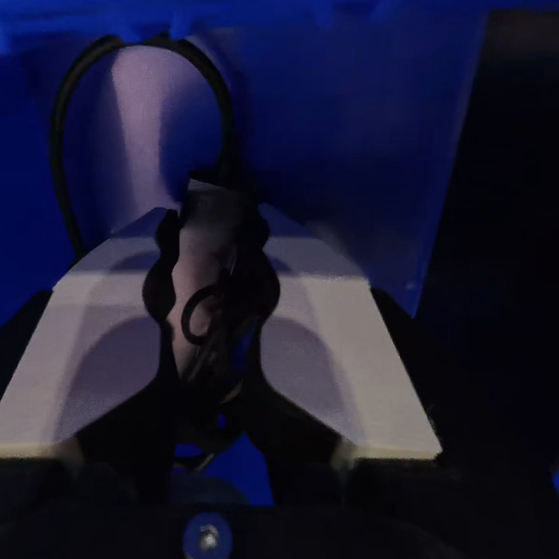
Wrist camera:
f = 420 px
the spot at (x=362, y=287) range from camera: 10cm
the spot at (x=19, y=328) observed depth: 8cm
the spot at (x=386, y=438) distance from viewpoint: 7cm
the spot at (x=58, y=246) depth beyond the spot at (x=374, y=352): 6cm
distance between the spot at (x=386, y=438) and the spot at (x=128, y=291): 6cm
